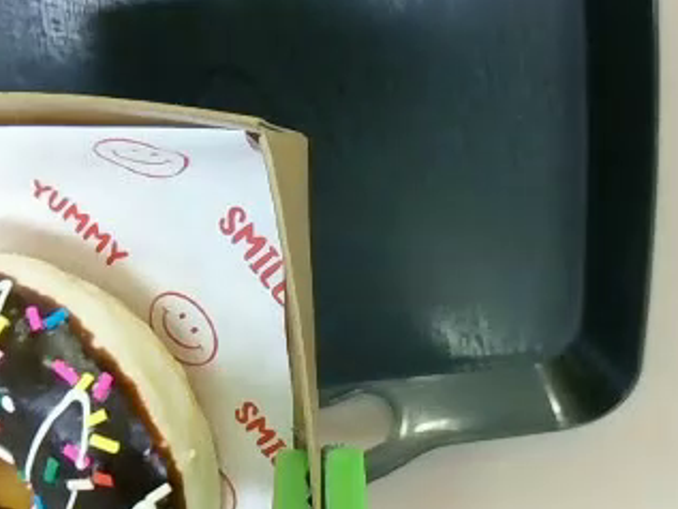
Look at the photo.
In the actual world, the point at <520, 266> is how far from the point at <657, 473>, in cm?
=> 14.6 cm
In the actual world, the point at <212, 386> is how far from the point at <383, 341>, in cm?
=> 17.2 cm
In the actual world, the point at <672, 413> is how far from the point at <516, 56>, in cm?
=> 18.9 cm
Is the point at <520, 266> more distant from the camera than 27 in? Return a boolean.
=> false
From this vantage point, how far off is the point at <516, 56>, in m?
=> 0.274 m
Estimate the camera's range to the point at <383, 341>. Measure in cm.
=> 31.9 cm
